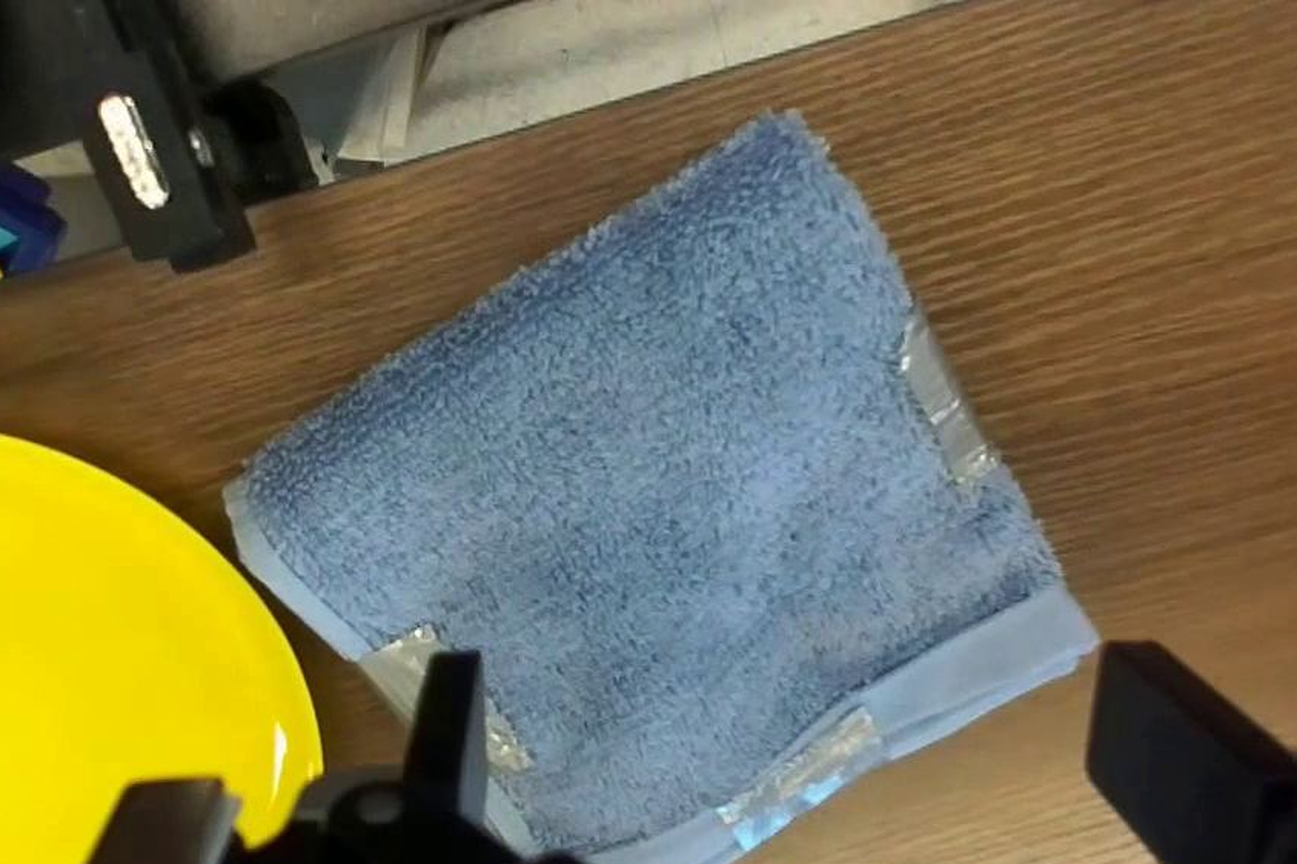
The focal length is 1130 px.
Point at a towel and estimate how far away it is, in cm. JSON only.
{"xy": [656, 489], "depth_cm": 25.9}
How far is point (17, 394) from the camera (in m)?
0.27
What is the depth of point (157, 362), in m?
0.27
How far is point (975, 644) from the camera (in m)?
0.28
